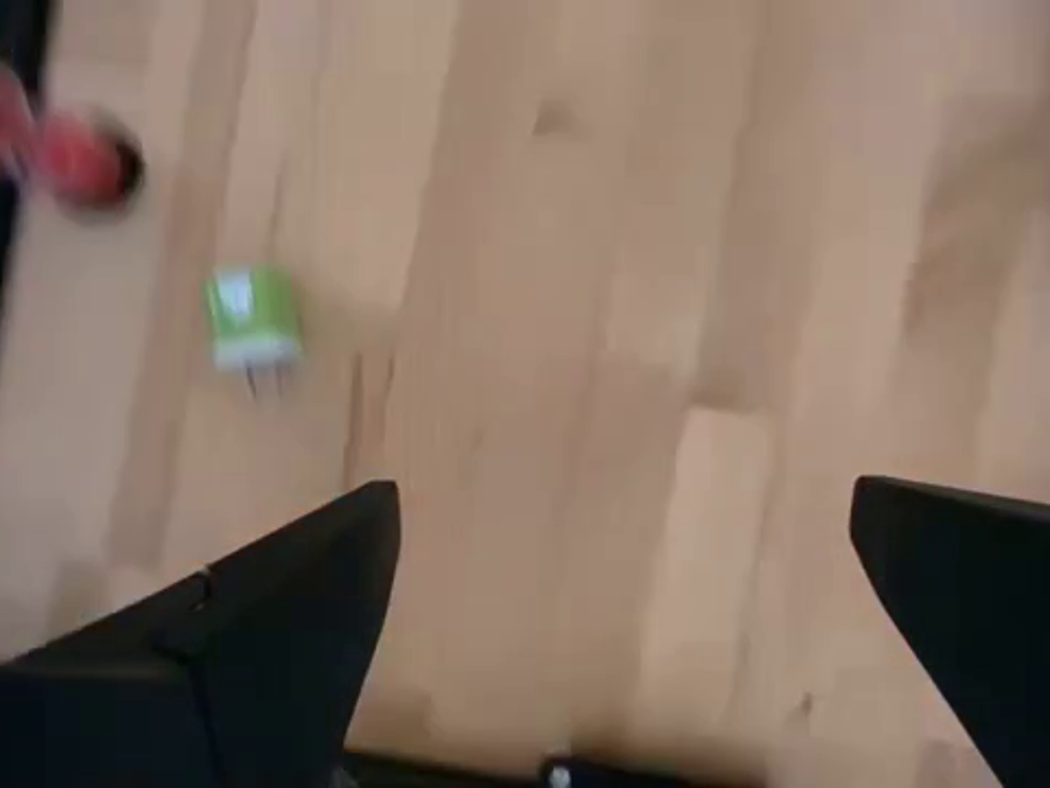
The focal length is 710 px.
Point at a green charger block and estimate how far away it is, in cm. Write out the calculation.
Pixel: (252, 307)
Edge pixels: (248, 271), (259, 368)
Size in pixels = sqrt((259 - 248)**2 + (368 - 271)**2) = 98 px
True size ~ 4.3 cm
Depth = focal length * true size / size in pixels = 710 * 4.3 / 98 = 31.2 cm
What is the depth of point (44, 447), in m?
0.34
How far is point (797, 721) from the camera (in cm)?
34.0
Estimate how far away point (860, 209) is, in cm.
33.8
